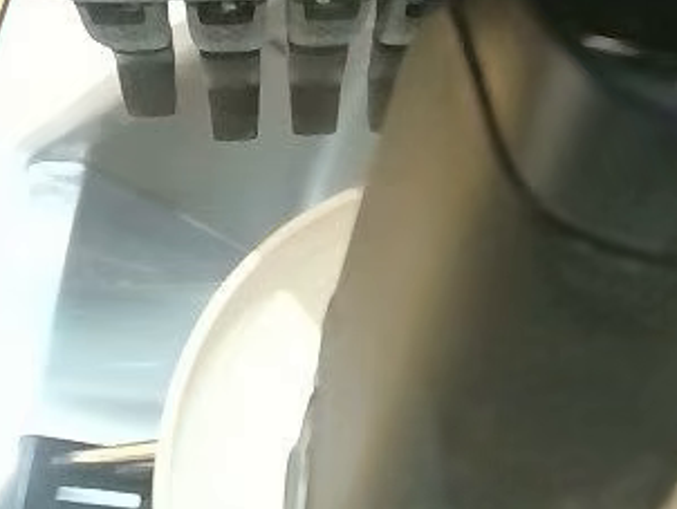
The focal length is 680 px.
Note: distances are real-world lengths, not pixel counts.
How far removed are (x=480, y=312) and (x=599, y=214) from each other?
0.043 ft

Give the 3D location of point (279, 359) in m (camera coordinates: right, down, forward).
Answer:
(-0.019, 0.033, 0.222)

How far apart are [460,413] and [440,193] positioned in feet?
0.071

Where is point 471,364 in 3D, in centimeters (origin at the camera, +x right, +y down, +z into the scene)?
(1.1, 0.9, 6.3)

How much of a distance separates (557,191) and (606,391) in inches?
0.79

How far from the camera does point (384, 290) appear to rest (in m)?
0.068

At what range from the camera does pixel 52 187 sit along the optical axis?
38.4cm

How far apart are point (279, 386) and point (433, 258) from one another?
168mm

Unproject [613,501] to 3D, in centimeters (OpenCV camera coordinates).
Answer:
(2.6, 2.4, 7.3)

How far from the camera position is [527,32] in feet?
0.164

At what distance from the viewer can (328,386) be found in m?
0.082

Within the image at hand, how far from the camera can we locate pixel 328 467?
0.275 ft

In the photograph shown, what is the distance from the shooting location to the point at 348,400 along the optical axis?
77 mm

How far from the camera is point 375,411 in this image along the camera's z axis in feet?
0.240

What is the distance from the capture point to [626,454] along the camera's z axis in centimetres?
6.8

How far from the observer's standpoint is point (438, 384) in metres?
0.066
